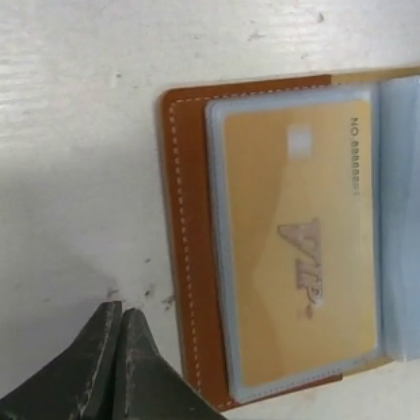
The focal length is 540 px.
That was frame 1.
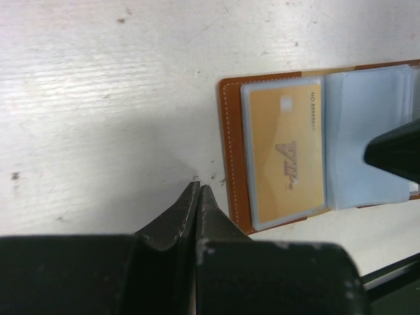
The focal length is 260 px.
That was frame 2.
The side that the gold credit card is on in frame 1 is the right.
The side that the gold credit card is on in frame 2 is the right.
